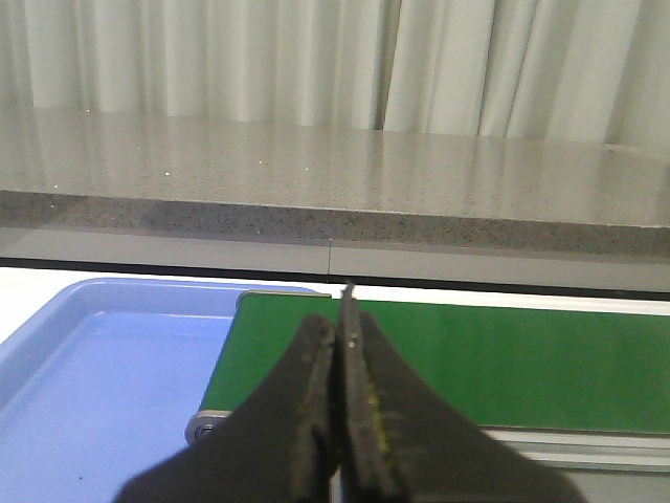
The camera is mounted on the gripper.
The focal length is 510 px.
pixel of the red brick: no red brick in view
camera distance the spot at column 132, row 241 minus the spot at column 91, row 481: 28.3 cm
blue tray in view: yes
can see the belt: yes
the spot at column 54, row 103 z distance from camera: 116.6 cm
